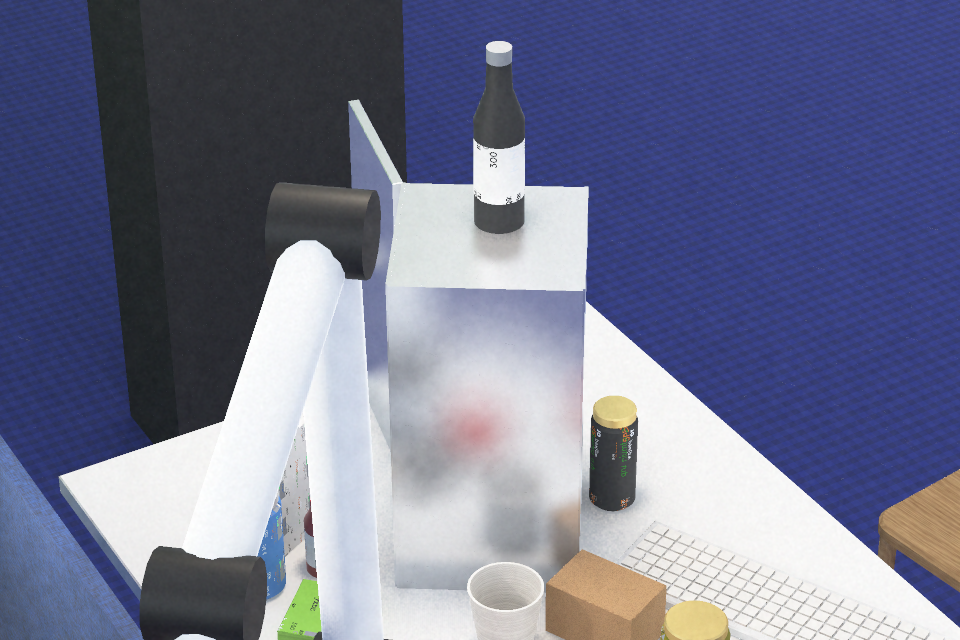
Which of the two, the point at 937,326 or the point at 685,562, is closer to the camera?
the point at 685,562

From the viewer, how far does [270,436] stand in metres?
2.200

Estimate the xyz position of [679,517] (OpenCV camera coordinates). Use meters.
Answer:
(0.257, 0.255, 3.136)

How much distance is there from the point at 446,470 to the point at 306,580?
23.9cm

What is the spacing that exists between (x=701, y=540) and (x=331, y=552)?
694 millimetres

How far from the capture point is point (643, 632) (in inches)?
114.00

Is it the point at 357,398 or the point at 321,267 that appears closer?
the point at 321,267

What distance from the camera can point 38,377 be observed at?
4.945m

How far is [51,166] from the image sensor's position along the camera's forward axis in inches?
222.62

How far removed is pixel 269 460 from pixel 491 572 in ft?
2.525

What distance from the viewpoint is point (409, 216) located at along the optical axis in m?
2.901

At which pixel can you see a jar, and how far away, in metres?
(613, 453), 3.089 metres

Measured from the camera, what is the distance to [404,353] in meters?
2.825

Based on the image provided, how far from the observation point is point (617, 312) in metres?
5.132

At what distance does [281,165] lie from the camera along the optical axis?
14.447ft

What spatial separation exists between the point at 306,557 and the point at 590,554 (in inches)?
14.20

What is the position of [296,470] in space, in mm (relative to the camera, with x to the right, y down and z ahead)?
(-229, 188, 3033)

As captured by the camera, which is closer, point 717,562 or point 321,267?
point 321,267

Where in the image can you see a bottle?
[499, 148]
